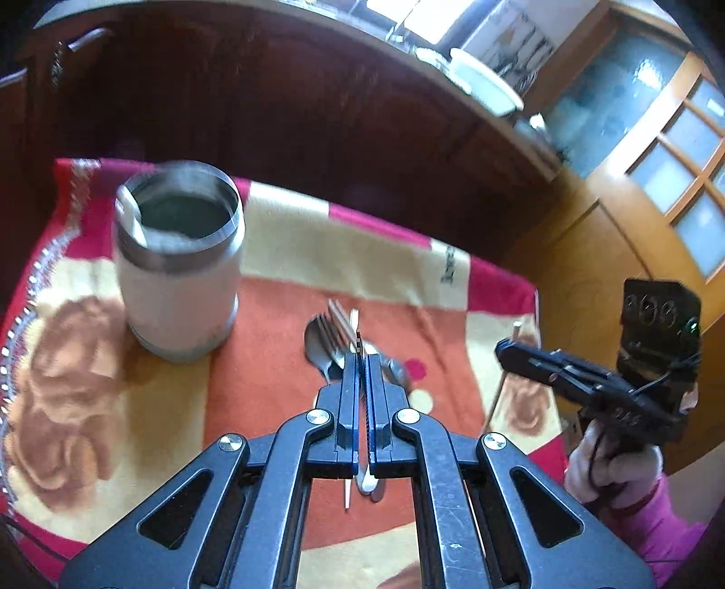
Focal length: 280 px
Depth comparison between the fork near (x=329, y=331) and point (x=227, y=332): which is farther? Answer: the fork near (x=329, y=331)
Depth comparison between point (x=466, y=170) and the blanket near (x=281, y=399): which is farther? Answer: point (x=466, y=170)
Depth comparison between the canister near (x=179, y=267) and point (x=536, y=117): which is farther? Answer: point (x=536, y=117)
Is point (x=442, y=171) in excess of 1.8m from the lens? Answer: no
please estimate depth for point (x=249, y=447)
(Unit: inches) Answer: 2.8in
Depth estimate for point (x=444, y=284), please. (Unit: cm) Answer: 39.3cm
